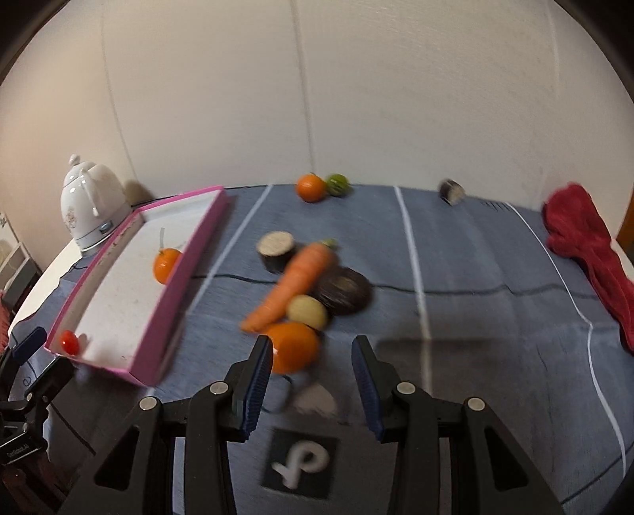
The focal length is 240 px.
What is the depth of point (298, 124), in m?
0.294
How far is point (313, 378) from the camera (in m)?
0.152
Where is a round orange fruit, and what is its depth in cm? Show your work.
Location: (294, 346)
Edge pixels: (288, 321), (299, 371)
Size in the image = sqrt((299 - 288)^2 + (371 - 321)^2) = 51 px
Physical size ≈ 3.3 cm
Depth = focal length * physical size / size in the image = 240 * 3.3 / 51 = 15.5 cm
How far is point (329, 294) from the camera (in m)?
0.177
